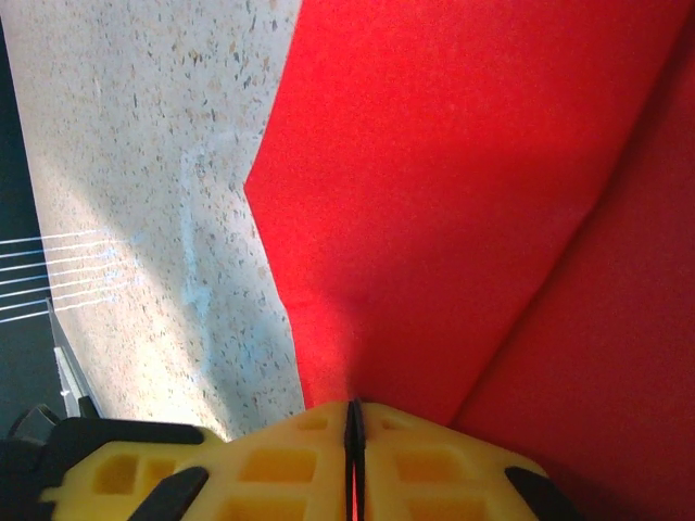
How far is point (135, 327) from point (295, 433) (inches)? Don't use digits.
Eight inches.

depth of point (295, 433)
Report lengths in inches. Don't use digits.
Three inches.

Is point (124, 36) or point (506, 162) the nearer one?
Point (506, 162).

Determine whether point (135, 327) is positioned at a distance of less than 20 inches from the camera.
Yep.

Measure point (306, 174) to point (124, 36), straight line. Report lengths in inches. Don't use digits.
Five inches.

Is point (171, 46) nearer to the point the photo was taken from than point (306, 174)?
Nope.

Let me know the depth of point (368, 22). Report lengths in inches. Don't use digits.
Three inches.

